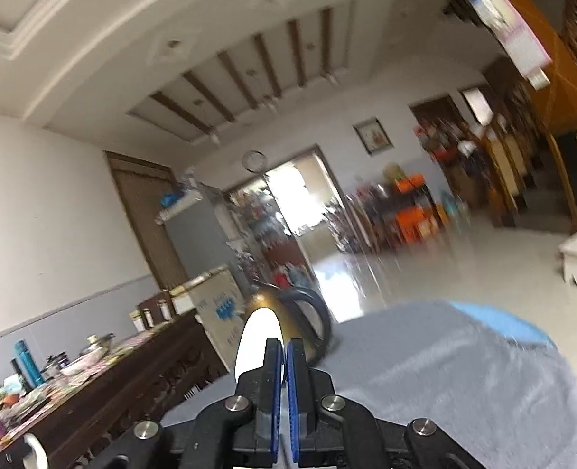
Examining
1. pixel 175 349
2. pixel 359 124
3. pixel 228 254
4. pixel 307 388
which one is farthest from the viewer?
pixel 359 124

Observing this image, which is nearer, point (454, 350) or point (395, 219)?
point (454, 350)

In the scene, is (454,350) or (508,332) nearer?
(508,332)

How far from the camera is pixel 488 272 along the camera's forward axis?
73.75 inches

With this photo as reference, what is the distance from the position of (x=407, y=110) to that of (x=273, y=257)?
355.4 cm

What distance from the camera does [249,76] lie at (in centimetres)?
320.3

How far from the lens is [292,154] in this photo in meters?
4.848

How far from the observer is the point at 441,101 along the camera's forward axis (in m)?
4.478

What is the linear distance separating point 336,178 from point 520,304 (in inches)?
150.09

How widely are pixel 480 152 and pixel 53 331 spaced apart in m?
3.906

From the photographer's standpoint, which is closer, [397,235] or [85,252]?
[85,252]

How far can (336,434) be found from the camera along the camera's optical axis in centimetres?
6.6

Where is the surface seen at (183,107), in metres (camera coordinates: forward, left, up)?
(3.162, 1.244, 1.572)

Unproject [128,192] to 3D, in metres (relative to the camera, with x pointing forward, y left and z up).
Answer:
(2.822, 1.729, 0.495)

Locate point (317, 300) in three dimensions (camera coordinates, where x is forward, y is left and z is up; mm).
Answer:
(620, -63, -143)

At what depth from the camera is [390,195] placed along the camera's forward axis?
155.84 inches

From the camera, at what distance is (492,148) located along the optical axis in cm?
244.3

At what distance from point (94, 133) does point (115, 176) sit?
1.789 feet

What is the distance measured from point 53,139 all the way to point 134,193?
3.895 feet

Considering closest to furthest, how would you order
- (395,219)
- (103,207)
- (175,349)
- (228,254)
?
(175,349) < (103,207) < (228,254) < (395,219)

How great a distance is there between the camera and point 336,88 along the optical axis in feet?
14.672

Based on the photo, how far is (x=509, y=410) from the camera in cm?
22.6

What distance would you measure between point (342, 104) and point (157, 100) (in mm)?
3174
